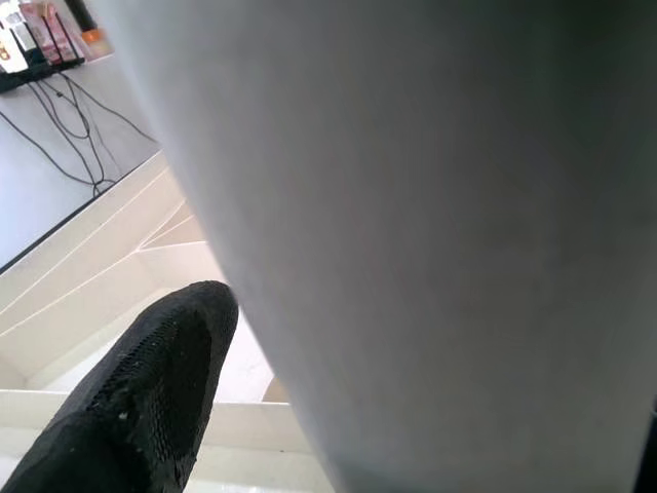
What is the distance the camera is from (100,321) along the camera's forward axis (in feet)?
0.953

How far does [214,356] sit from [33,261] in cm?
34.5

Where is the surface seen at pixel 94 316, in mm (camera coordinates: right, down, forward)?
(-164, 52, 290)

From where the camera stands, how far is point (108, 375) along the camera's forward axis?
0.065m

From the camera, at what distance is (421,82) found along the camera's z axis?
6.4 cm

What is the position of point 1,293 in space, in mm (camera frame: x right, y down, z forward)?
(-252, 39, 318)

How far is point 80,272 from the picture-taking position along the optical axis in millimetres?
332

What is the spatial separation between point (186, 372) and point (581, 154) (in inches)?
2.90

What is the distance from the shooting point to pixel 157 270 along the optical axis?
0.307 metres

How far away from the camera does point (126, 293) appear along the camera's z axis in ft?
0.986

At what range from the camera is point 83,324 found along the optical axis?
0.287 m

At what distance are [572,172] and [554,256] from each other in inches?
0.52

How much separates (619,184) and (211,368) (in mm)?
78

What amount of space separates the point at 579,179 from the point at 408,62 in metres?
0.031

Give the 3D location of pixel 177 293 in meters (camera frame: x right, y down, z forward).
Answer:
(-0.032, 0.011, 0.088)

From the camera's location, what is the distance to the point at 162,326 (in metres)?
0.074

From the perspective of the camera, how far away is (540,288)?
0.221 feet

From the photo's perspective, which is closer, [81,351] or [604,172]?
[604,172]

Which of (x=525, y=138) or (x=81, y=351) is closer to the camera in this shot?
(x=525, y=138)

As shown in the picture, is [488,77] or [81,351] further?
[81,351]

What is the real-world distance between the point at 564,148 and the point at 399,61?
0.028 metres
